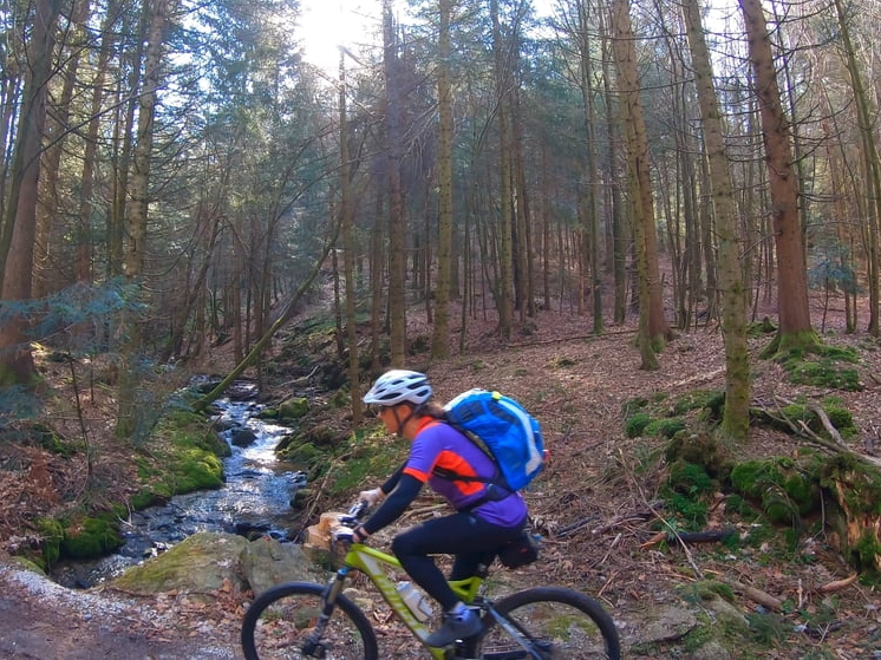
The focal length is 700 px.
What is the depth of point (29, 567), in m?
7.201
